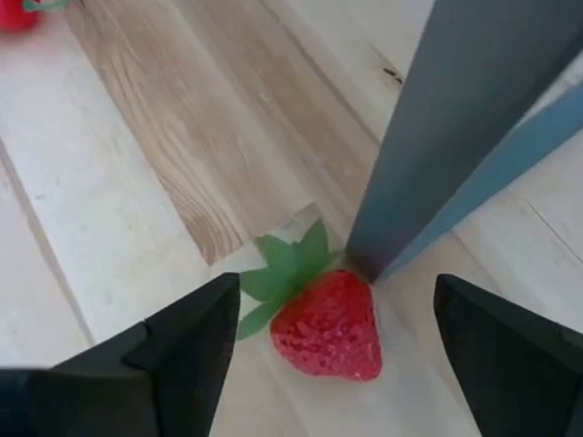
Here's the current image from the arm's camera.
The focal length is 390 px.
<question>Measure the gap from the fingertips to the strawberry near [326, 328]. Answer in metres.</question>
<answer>0.012 m.</answer>
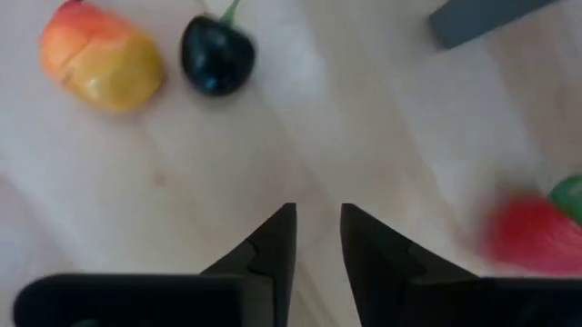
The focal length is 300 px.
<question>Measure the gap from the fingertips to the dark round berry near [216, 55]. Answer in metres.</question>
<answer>0.065 m.</answer>
